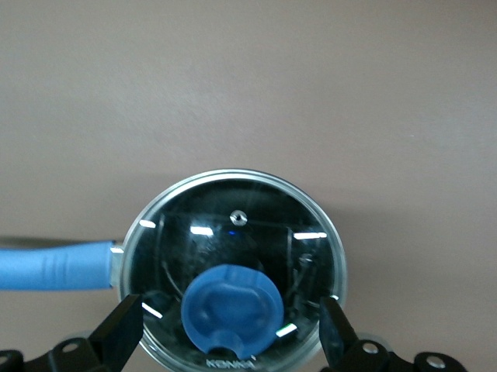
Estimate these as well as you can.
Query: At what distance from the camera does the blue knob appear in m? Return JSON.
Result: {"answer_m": 0.180}
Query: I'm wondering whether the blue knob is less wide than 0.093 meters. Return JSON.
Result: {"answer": true}
